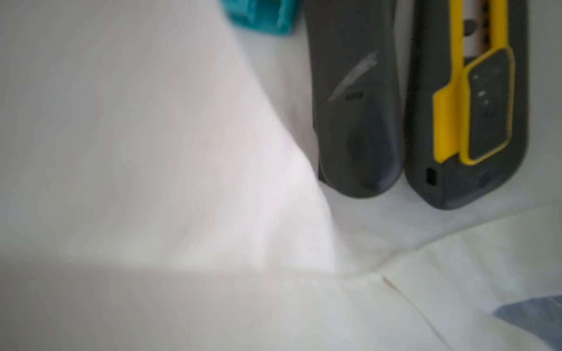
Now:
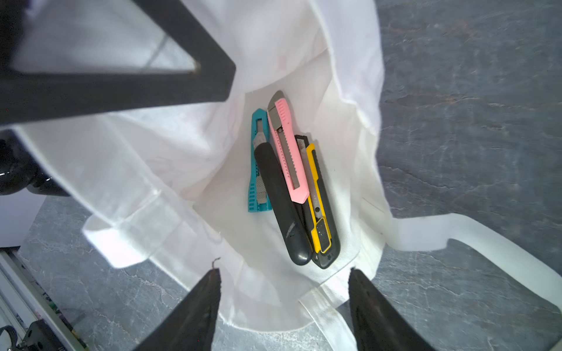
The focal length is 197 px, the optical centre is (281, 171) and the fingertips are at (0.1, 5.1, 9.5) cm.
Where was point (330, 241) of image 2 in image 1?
[511, 129]
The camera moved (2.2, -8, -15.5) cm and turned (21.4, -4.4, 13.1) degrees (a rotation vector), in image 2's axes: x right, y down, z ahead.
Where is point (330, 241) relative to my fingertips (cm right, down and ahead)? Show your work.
Match in image 1: (511, 129)
Lens distortion: small
Without the rotation = (511, 129) rotated by (-21.4, 4.4, -13.1) degrees = (526, 148)
Parallax in x = 526 - 330 = 196 px
Pixels from centre = 526 - 281 = 245 px
Depth = (focal length * move right - pixels from centre * move ahead) / parallax = (197 * 2.2 - 245 * (-15.5)) / 196 = (433.4 - (-3797.5)) / 196 = 4230.9 / 196 = 21.6 cm
Right of the camera ≈ 5.4 cm
Down from the camera ≈ 7.2 cm
Offset = (right, down, depth) - fingertips = (5.4, 7.2, 21.6) - (0.1, 5.1, 9.5) = (5.3, 2.1, 12.1) cm
Would closing now pinch that exact spot? no
